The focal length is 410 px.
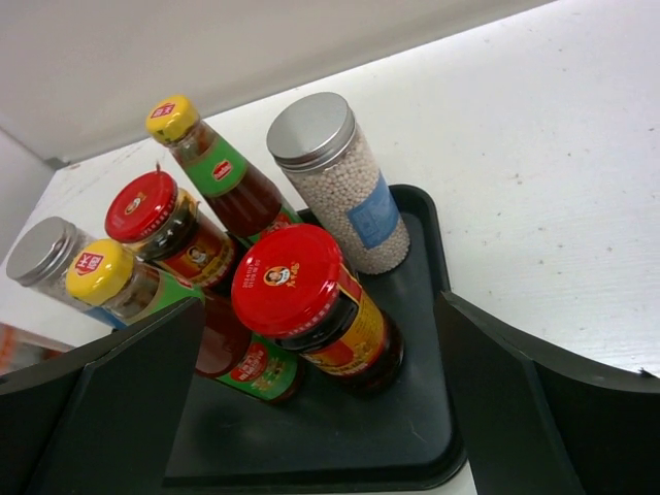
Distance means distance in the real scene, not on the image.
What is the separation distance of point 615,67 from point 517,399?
1.356ft

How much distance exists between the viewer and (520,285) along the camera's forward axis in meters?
0.30

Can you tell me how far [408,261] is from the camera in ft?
1.14

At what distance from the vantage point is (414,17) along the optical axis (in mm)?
506

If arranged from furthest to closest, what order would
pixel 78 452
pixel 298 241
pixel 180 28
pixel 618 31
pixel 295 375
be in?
pixel 180 28 → pixel 618 31 → pixel 295 375 → pixel 298 241 → pixel 78 452

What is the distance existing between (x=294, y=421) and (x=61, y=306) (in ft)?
1.26

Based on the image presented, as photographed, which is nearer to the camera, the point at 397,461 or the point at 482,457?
the point at 482,457

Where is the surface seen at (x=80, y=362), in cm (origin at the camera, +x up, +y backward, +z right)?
(-2.4, -8.5, -5.3)

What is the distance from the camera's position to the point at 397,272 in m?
0.35

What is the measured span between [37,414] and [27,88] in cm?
79.7

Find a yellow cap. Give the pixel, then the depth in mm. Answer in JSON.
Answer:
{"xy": [101, 270], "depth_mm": 190}

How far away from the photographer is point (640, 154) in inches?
12.39

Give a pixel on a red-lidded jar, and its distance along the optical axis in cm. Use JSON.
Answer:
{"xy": [294, 284], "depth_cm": 21.0}

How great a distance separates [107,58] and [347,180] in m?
0.53

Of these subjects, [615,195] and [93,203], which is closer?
[615,195]

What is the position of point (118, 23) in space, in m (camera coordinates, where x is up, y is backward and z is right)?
(0.309, -0.543, -0.290)

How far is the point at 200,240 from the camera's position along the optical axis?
13.23 inches

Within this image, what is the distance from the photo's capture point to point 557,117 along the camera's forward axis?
1.197ft

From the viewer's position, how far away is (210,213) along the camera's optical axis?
1.608 feet
